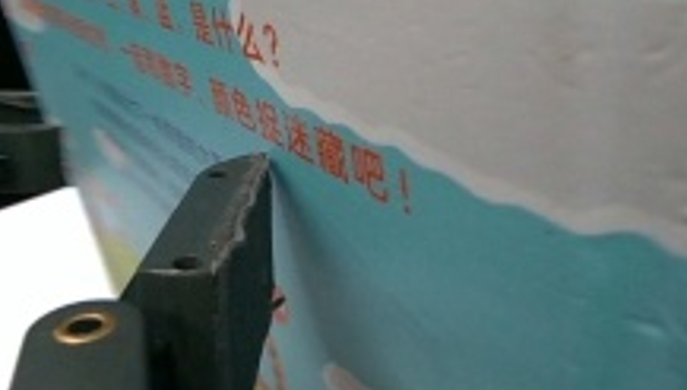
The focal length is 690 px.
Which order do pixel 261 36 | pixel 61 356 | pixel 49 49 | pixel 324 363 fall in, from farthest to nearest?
pixel 49 49
pixel 324 363
pixel 261 36
pixel 61 356

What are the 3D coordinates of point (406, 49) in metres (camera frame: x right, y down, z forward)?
(0.006, -0.015, 0.070)

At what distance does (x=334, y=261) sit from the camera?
0.100 m

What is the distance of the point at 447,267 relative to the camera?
0.078m

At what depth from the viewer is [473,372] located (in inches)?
3.20

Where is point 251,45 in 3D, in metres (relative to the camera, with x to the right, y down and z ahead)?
(-0.013, -0.021, 0.096)

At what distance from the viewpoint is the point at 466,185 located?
7.0 centimetres

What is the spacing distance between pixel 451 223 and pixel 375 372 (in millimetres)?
38

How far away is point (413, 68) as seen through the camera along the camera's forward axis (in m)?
0.070

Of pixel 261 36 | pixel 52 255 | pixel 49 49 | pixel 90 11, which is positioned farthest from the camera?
pixel 52 255

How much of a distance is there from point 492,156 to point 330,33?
2.6 cm

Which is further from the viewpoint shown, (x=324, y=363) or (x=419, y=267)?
(x=324, y=363)

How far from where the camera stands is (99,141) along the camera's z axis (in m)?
0.220

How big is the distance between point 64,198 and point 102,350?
23.37 inches

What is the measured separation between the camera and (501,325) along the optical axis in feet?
0.241

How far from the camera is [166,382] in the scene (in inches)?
3.02

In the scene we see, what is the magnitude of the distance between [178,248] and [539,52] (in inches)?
1.81

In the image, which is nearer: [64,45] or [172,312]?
[172,312]

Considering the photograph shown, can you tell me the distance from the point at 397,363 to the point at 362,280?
13 millimetres

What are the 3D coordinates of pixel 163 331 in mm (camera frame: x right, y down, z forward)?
(-20, 15, 76)

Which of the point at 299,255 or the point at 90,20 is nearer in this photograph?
the point at 299,255

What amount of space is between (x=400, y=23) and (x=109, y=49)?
129 mm

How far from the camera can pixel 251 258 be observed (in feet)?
0.293
